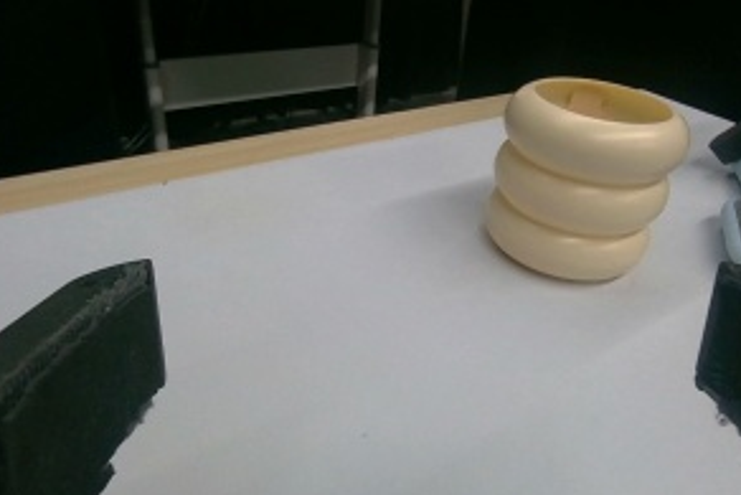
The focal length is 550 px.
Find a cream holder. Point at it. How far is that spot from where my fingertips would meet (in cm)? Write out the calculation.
Where the fingertips would meet: at (427, 280), depth ≈ 11.4 cm
Cream holder: at (592, 151), depth ≈ 28.3 cm
Ahead = object depth − fingertip depth = 28.3 − 11.4 = 16.9 cm
Right of the fingertips ≈ 10.0 cm
Down from the fingertips ≈ -5.5 cm
Straight-line distance = √(ahead² + right² + down²) = √(16.9² + 10.0² + (-5.5)²) = 20.4 cm
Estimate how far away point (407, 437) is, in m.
0.230
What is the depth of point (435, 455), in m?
0.225
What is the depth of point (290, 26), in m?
1.745
